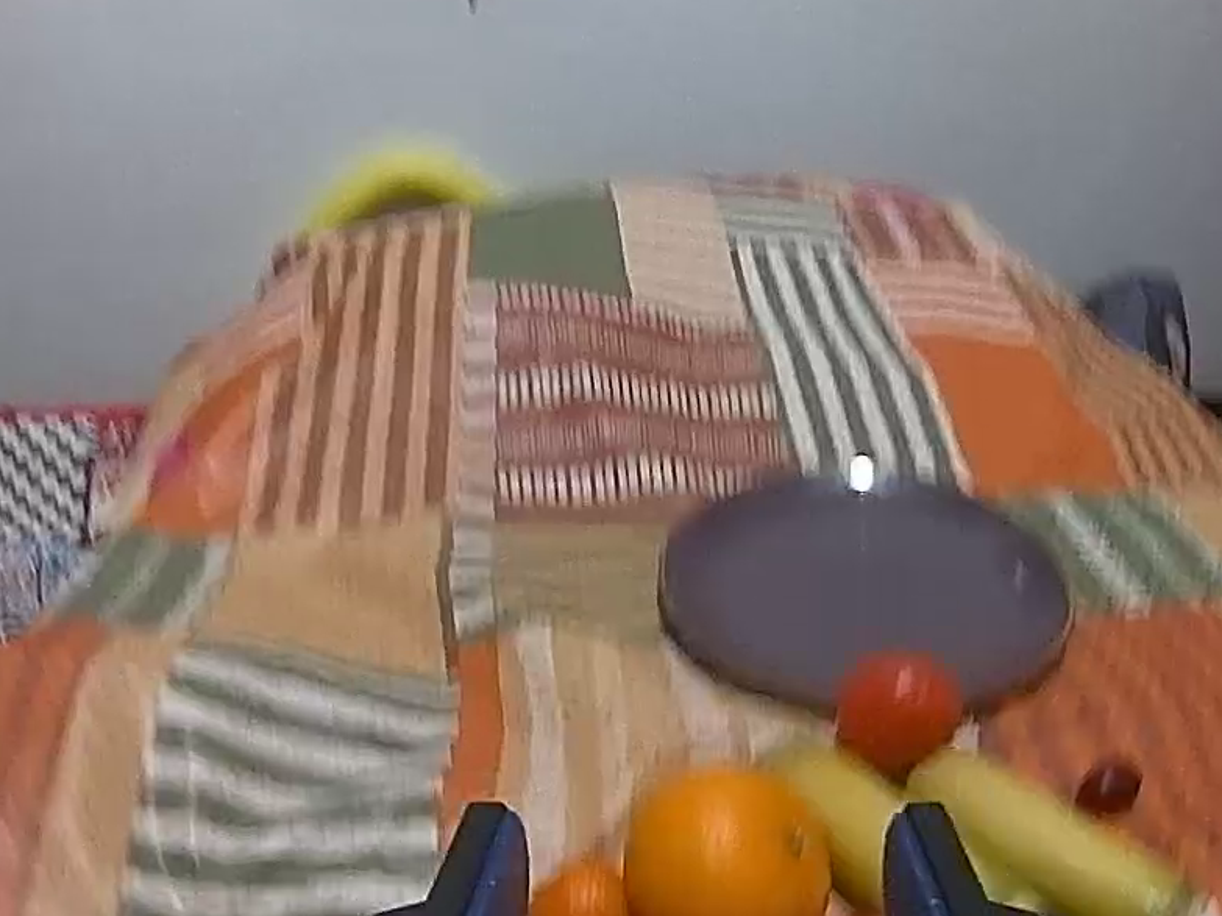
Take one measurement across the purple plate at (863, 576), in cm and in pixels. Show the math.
True size ≈ 19.2 cm
Edge pixels: (657, 589), (1070, 604)
Size in pixels = √((1070 - 657)² + (604 - 589)²) = 413 px
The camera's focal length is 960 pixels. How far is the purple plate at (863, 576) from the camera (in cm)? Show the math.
Distance from the camera = focal length × true size / size in pixels = 960 × 19.2 / 413 = 44.6 cm
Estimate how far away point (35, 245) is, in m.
1.110
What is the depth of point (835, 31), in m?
1.280
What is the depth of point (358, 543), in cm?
47.3
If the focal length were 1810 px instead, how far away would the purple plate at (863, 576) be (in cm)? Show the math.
Distance from the camera = focal length × true size / size in pixels = 1810 × 19.2 / 413 = 84.1 cm
